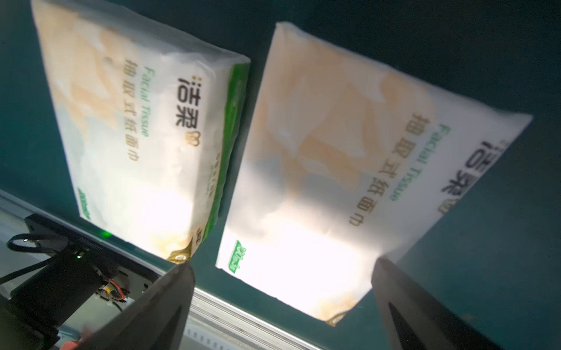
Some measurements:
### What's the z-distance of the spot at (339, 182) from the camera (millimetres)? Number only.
82

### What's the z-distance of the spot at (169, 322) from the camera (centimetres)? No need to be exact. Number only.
8

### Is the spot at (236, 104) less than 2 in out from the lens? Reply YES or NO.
NO

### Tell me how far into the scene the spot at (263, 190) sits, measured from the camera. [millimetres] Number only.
93

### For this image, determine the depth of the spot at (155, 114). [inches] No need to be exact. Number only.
4

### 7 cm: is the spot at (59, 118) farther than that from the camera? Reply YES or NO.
YES

